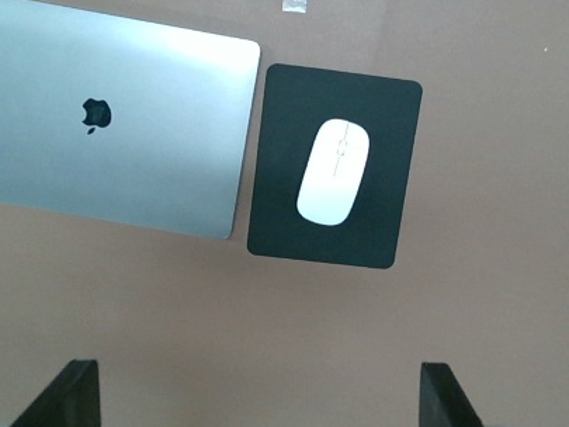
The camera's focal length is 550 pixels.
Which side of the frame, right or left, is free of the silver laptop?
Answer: right
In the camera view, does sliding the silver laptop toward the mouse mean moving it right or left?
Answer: right
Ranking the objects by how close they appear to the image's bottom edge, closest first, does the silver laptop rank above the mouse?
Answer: no
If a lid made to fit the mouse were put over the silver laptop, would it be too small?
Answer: yes
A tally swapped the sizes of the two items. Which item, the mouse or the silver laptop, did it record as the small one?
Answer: the silver laptop
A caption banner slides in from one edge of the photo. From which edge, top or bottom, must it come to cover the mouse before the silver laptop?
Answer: bottom
